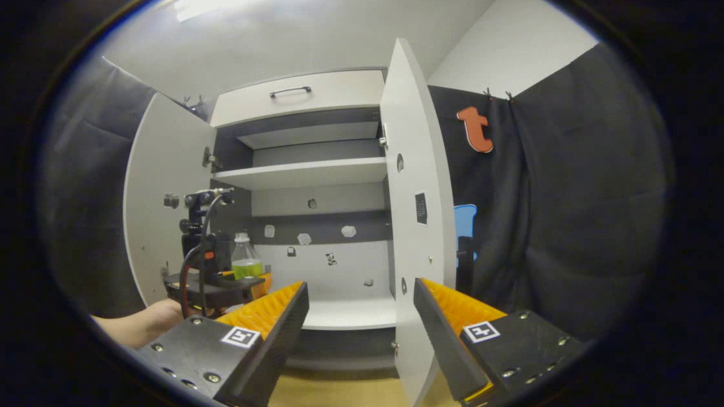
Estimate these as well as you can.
The distance between the camera and the handle at (292, 91) comes out to 46.3 cm.
Between the handle at (292, 91) and the white shelf at (305, 173), the distance is 26.5 cm.
In camera coordinates, the white shelf at (305, 173) has a depth of 51.4 cm.
In camera coordinates, the spot at pixel (460, 72) has a depth of 137.2 cm.
Of the spot at pixel (223, 174) and the spot at pixel (458, 168), the more distant from the viewpoint is the spot at pixel (458, 168).
The picture puts the spot at pixel (378, 219) at a depth of 73.5 cm.
Of the spot at pixel (179, 183) and the spot at pixel (274, 115), the one farther from the camera is the spot at pixel (274, 115).
